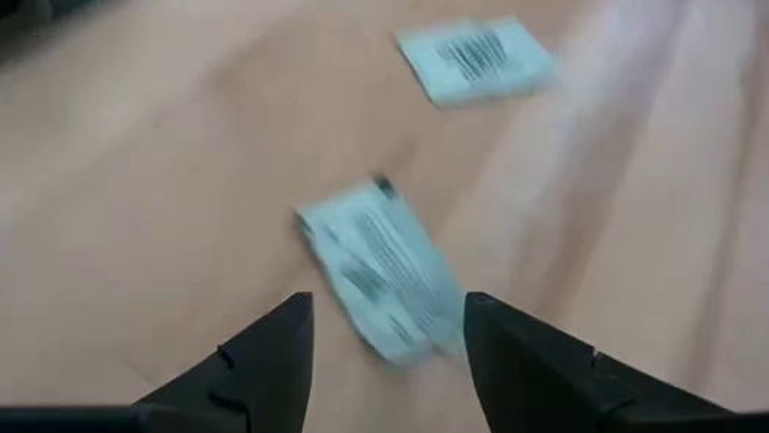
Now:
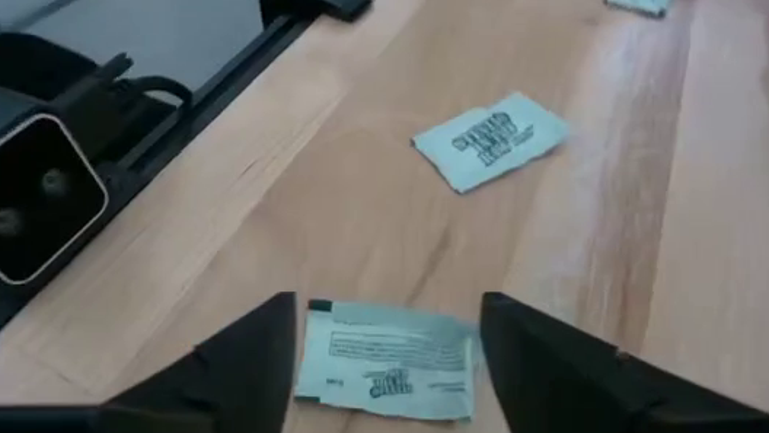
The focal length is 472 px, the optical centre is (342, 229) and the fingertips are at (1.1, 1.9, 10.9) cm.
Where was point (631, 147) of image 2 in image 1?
[609, 104]
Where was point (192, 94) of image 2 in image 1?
out of view
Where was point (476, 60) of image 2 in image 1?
out of view
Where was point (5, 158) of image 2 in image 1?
out of view
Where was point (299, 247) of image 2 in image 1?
[260, 119]
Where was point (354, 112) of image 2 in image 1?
out of view
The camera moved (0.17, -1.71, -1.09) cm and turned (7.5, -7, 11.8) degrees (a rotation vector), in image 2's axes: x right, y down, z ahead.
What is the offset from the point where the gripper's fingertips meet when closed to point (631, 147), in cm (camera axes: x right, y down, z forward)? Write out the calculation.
Same point in image 1: (609, 104)
Lens distortion: small
Without the rotation = (609, 104) rotated by (-7.5, 7, -11.8) degrees = (652, 101)
Shift in y = 101 - 147 = -46 px
Pixels from centre = 101 - 229 = -128 px
Depth = (focal length × move down - pixels from centre × move ahead) / shift = (472 × (-1.71) - (-128) × (-1.09)) / (-46) = (-807.12 - 139.52) / (-46) = -946.64 / (-46) = 20.6 cm
Right of the camera ≈ 12.8 cm
Down from the camera ≈ -3.6 cm
Offset = (right, down, depth) - fingertips = (12.8, -3.6, 20.6) - (1.1, 1.9, 10.9) = (11.7, -5.5, 9.7) cm
Between the fingers? no
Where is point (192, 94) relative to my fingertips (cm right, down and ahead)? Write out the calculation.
Same point in image 1: out of view, so can't triangulate
Depth by eye ≈ 21.6 cm
Right of the camera = (x - centre x) × depth / focal length = (192 - 342) × 21.6 / 472 = -6.9 cm
Down from the camera = (y - centre y) × depth / focal length = (94 - 229) × 21.6 / 472 = -6.2 cm
Offset = (right, down, depth) - fingertips = (-6.9, -6.2, 21.6) - (1.1, 1.9, 10.9) = (-8.0, -8.1, 10.7) cm
Between the fingers? no
